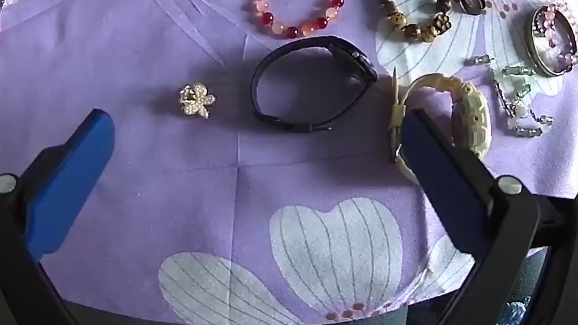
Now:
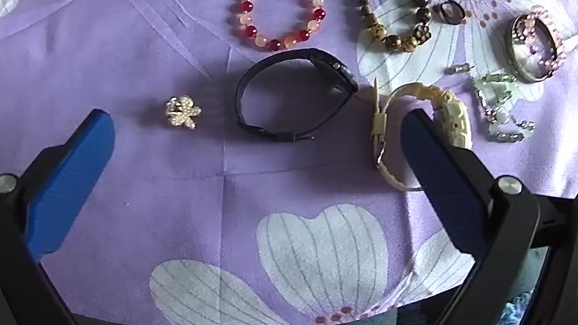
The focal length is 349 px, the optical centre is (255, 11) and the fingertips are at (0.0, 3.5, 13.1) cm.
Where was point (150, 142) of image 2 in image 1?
[162, 132]
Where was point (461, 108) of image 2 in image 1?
[482, 101]
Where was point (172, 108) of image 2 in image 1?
[185, 97]
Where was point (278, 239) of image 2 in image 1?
[292, 233]
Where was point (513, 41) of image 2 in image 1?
[533, 33]
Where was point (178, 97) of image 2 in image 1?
[192, 85]
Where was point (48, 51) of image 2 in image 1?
[59, 38]
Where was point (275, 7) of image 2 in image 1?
out of view
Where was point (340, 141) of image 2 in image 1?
[357, 133]
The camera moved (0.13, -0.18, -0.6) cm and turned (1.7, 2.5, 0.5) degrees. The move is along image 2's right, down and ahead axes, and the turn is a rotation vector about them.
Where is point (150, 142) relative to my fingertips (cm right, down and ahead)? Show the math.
Match in image 1: (162, 132)
Lens distortion: too large to triangulate
Depth ≈ 20.4 cm
Right of the camera ≈ -6.7 cm
Down from the camera ≈ 8.4 cm
From the fingertips = (right, down, depth) − fingertips = (-6.7, 8.4, 20.4) − (0.0, 3.5, 13.1) = (-6.7, 4.9, 7.3) cm
Is that point where the fingertips would close? no
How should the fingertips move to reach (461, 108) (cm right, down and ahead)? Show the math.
Match in image 1: (482, 101)
Lens distortion: too large to triangulate
Depth ≈ 16.9 cm
Right of the camera ≈ 11.8 cm
Down from the camera ≈ 5.6 cm
From the fingertips = (right, down, depth) − fingertips = (11.8, 5.6, 16.9) − (0.0, 3.5, 13.1) = (11.8, 2.1, 3.8) cm
Is that point where the fingertips would close? no
